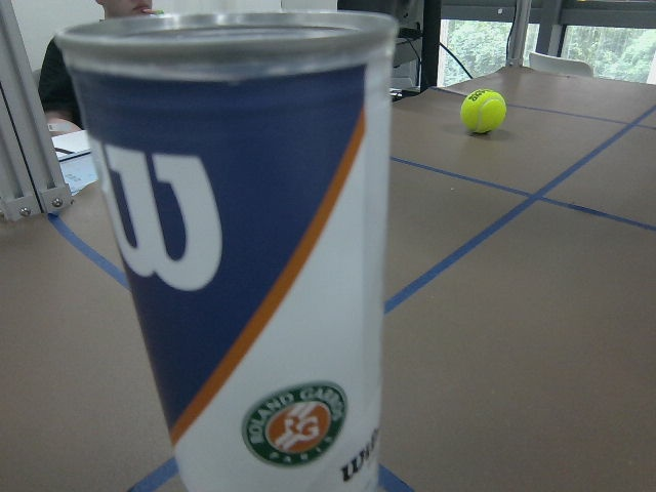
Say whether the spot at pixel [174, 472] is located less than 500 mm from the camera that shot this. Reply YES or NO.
YES

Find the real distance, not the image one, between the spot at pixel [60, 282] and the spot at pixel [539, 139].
665 mm

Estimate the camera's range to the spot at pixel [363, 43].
84 mm

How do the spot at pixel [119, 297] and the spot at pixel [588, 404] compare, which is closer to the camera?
the spot at pixel [588, 404]

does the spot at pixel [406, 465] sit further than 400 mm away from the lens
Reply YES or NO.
NO

